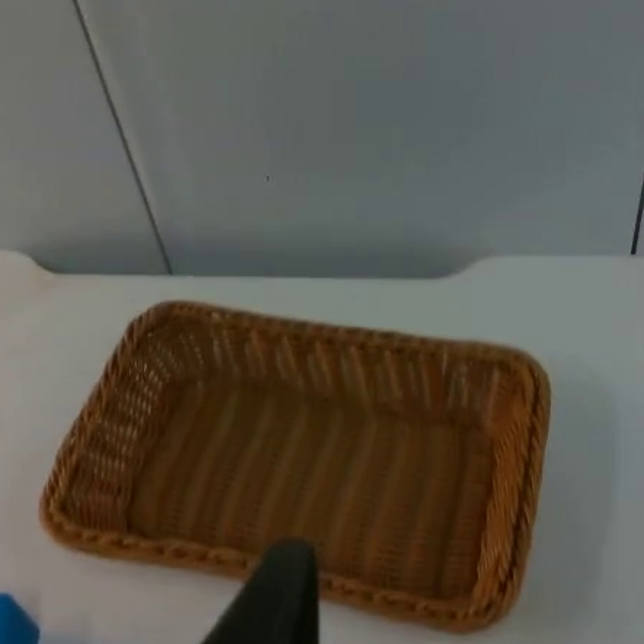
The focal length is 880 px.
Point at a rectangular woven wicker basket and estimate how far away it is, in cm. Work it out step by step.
Position in the image: (231, 431)
Opposite edges: (85, 404), (536, 501)
Apparent size = sqrt((536 - 85)^2 + (501 - 404)^2) = 461 px
Real size: about 30.2 cm
Distance = focal length * real size / apparent size = 880 * 30.2 / 461 = 57.6 cm
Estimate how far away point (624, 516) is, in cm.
56.5
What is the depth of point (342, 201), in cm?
72.1
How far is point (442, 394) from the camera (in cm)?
60.6
